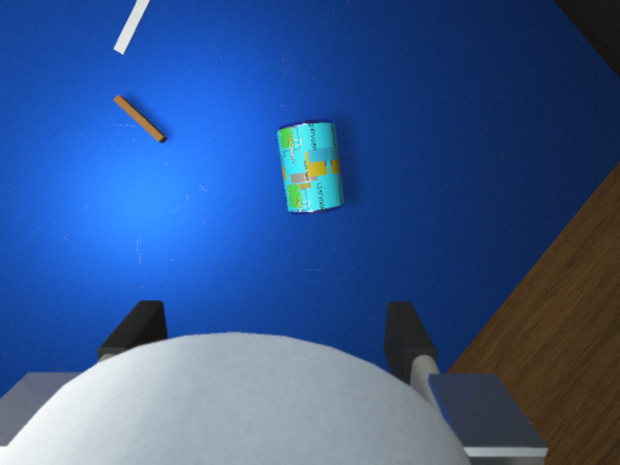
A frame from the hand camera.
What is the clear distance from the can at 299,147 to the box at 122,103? approx. 138 mm
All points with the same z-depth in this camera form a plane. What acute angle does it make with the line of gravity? approx. 78°
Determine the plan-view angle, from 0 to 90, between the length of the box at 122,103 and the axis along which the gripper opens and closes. approx. 44°
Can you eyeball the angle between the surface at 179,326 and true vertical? approx. 90°
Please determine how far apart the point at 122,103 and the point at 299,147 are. approx. 218 mm
